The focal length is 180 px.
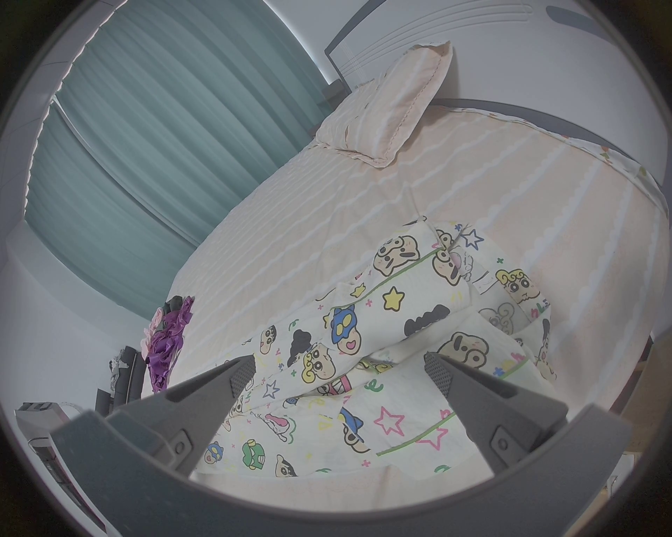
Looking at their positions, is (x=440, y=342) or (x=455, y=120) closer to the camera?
(x=440, y=342)

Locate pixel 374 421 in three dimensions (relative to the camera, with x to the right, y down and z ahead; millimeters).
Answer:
(32, 127, 121)

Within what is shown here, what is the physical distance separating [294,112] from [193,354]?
162.3 cm

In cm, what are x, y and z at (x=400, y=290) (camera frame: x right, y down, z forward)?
(6.2, 2.1, 16.7)

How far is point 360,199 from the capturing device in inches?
13.77

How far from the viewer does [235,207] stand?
45.09 inches

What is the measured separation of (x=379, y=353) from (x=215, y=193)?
1.646 meters

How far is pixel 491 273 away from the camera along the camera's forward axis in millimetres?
157

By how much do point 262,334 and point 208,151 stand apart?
58.78 inches

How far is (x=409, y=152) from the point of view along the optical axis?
1.170ft

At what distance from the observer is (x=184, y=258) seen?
57.93 inches

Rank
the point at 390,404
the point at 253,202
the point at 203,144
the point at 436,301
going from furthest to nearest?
the point at 203,144
the point at 253,202
the point at 436,301
the point at 390,404

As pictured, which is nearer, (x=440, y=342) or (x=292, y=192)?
(x=440, y=342)

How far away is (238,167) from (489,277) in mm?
1601

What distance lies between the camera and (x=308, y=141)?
4.266 ft

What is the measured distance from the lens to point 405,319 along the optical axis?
15.5 centimetres

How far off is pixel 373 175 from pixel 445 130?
0.763 feet

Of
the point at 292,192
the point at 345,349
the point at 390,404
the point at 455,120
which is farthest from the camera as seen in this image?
the point at 292,192

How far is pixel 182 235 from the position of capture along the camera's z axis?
132.1cm

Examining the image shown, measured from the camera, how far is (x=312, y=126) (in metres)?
1.238

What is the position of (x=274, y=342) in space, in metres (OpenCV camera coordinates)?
(-0.094, 0.115, 0.262)

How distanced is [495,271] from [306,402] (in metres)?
0.244
